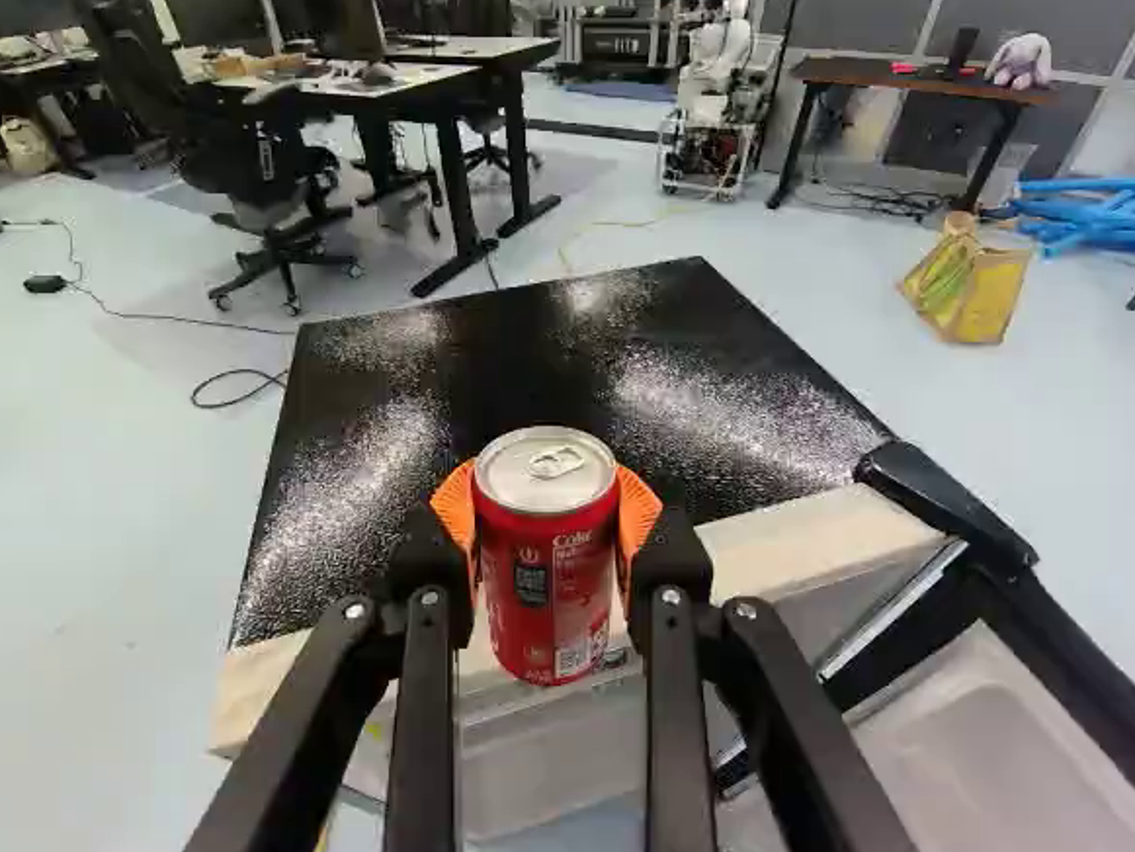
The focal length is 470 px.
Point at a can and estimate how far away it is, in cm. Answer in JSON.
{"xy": [551, 602], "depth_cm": 17.9}
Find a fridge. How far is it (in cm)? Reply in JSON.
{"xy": [510, 339], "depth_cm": 47.9}
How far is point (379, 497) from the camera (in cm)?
34.6
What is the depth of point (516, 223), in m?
2.53
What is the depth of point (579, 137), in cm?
388.1
